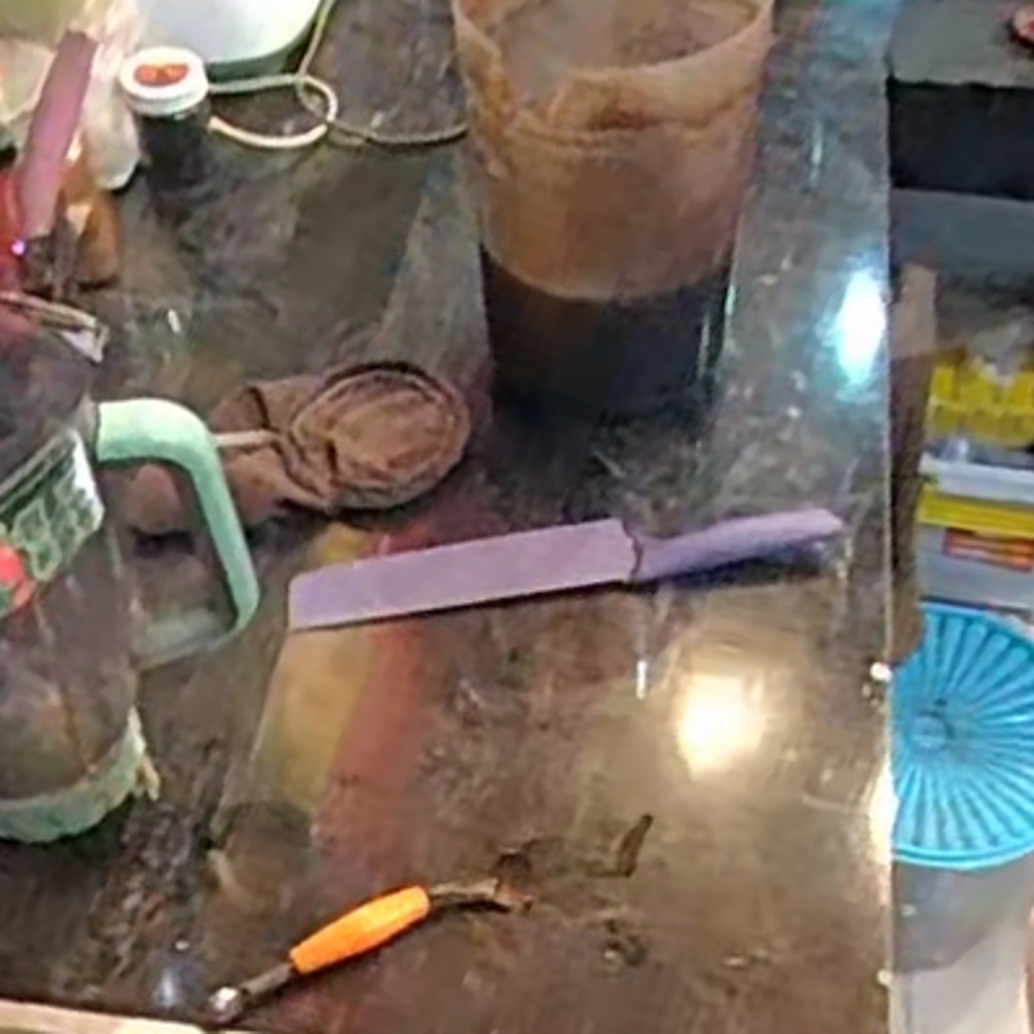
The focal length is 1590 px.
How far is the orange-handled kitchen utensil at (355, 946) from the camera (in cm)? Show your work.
Endpoints: (199, 1021), (523, 890)
Actual size: about 15.7 cm
Size in the image = sqrt((523 - 199)^2 + (1021 - 890)^2) = 349 px
Distance from the camera = focal length * actual size / size in the image = 1590 * 15.7 / 349 = 71.5 cm
